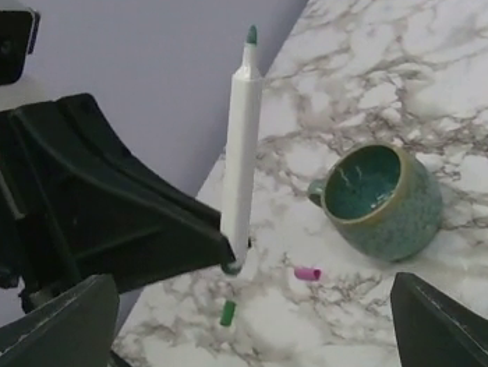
**Estimate the green glazed cup at (374, 172)'s real width, not how big it looks in the image.**
around 9.7cm

**the depth at the green glazed cup at (374, 172)?**
around 56.5cm

**What's the distance to the white pen at (247, 84) from the camera position?**
around 21.0cm

